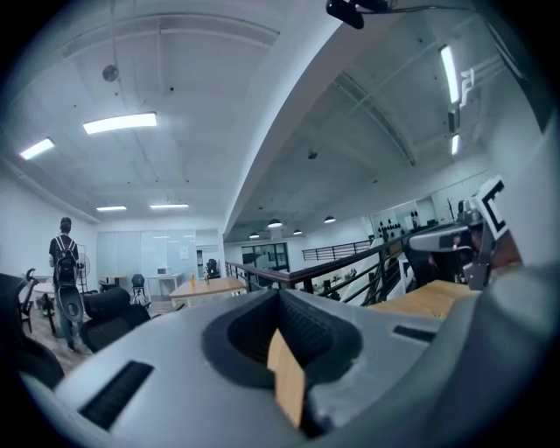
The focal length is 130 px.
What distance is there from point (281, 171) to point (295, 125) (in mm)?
2998

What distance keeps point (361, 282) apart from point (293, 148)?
4174 millimetres

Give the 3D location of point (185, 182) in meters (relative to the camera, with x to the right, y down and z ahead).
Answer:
(-2.956, -1.293, 3.556)

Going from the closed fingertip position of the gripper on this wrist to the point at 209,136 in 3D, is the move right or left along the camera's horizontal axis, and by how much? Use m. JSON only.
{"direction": "left", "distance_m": 1.454}

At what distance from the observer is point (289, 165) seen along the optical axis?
3.622m

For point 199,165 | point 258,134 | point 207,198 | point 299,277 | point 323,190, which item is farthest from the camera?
point 323,190

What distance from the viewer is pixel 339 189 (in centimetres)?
549.7

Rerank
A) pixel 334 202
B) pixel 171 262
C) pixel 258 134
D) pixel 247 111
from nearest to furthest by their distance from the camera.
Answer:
1. pixel 258 134
2. pixel 247 111
3. pixel 171 262
4. pixel 334 202

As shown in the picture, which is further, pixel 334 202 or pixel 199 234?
pixel 334 202

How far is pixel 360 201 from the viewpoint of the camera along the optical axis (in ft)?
17.298

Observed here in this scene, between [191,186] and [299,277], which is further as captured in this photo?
[191,186]

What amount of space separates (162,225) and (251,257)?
4078 millimetres

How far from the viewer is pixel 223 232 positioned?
4970 millimetres

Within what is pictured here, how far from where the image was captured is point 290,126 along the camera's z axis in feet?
3.105

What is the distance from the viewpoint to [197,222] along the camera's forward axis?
462.3cm

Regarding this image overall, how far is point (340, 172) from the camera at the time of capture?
422.8 cm

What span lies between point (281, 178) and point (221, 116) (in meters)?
2.541

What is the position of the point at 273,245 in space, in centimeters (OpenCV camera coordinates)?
(-28.6, 115.4, 679.5)

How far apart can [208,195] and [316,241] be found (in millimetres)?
5419

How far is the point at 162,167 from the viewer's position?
8.746ft

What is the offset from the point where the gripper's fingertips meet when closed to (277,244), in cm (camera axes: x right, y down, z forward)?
(-6.7, 107.0, 678.3)

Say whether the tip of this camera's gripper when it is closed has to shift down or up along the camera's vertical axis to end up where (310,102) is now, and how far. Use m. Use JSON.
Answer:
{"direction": "up", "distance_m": 0.920}

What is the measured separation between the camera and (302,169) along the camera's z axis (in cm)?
384.5

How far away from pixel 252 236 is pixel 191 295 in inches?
194.96

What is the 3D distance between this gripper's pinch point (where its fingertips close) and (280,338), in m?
0.644

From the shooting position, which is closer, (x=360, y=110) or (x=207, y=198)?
(x=360, y=110)

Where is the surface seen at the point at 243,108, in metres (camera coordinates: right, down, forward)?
(-0.624, -2.033, 1.866)
